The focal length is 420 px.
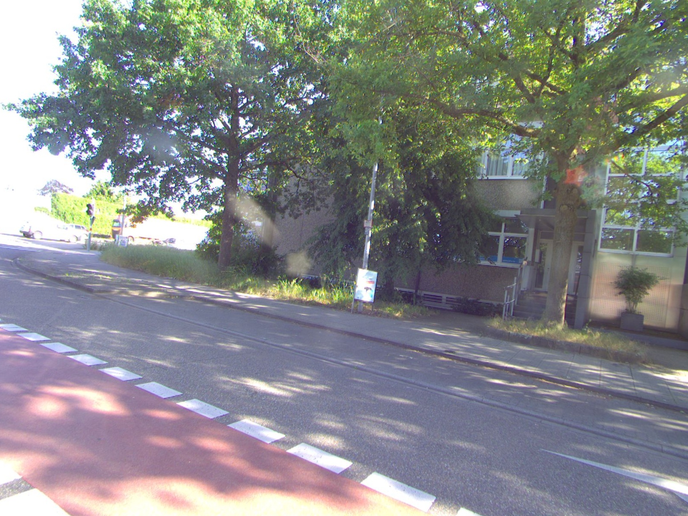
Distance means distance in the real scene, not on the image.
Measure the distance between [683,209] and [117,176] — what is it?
21.1 m

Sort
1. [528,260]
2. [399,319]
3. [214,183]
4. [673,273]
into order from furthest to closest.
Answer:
[214,183]
[528,260]
[673,273]
[399,319]

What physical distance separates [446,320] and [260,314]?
6010 mm

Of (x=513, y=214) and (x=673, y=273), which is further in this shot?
(x=513, y=214)

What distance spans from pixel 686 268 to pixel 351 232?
1238cm

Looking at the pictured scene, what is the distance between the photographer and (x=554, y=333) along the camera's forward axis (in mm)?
9963

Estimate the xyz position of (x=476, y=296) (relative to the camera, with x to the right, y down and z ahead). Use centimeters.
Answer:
(603, 170, 1923)

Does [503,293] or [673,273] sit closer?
[673,273]

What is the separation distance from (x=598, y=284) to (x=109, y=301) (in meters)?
17.0

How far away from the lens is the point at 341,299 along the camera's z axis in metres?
12.8

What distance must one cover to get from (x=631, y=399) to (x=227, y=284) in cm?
1225

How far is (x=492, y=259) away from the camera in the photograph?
19.1 m

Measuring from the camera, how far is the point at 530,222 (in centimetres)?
1829

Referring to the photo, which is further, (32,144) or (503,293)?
(503,293)

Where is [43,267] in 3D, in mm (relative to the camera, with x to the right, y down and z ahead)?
(-10748, 325, 15272)

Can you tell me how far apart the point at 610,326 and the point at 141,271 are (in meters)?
17.7

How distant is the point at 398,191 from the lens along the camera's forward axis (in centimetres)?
1414

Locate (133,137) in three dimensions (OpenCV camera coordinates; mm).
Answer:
(-7391, -4076, 15107)

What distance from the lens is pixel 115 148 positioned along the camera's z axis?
47.1 ft

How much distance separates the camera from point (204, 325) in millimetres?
8732

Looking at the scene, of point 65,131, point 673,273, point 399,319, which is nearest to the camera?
point 399,319

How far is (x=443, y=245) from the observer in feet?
49.6

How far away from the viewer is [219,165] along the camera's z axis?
19958 millimetres
